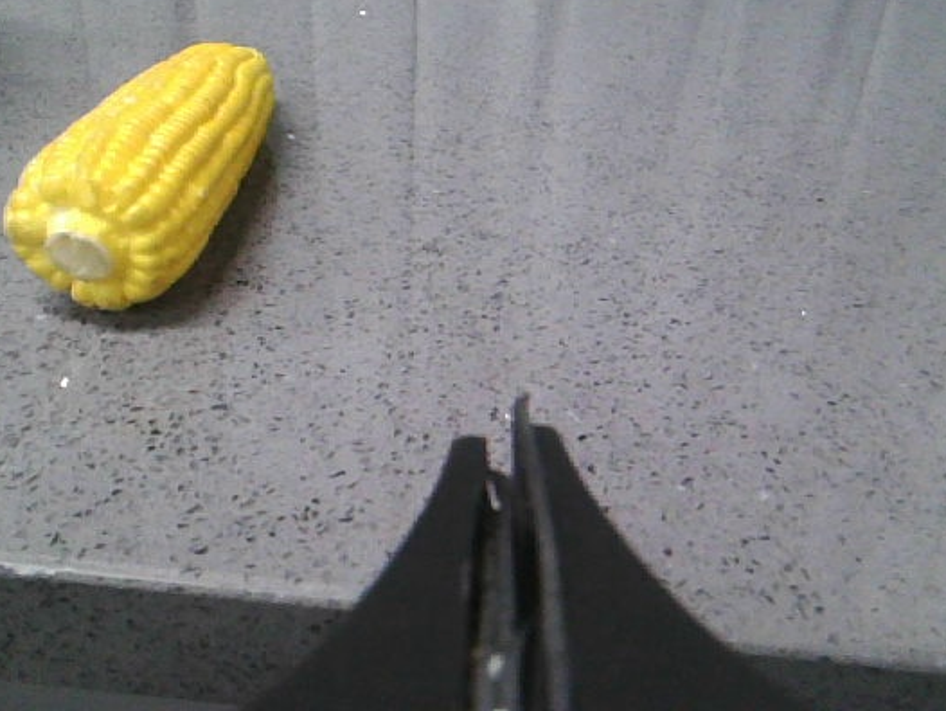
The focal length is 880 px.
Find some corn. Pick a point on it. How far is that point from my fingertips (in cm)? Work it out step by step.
Where the fingertips would meet: at (514, 501), depth ≈ 11.7 cm
Corn: at (119, 206), depth ≈ 23.5 cm
Forward = object depth − fingertip depth = 23.5 − 11.7 = 11.8 cm
Right of the fingertips ≈ -10.1 cm
Down from the fingertips ≈ -4.6 cm
Distance = √(forward² + right² + down²) = √(11.8² + (-10.1)² + (-4.6)²) = 16.2 cm
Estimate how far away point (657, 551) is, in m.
0.20
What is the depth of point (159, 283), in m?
0.25
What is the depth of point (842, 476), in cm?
22.3
